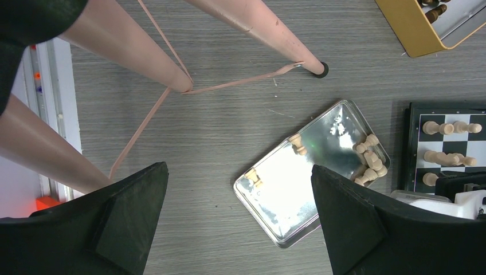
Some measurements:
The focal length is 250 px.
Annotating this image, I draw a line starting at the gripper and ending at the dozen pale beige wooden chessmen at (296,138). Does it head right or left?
right
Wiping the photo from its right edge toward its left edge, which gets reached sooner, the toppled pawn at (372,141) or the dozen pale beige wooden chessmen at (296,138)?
the toppled pawn
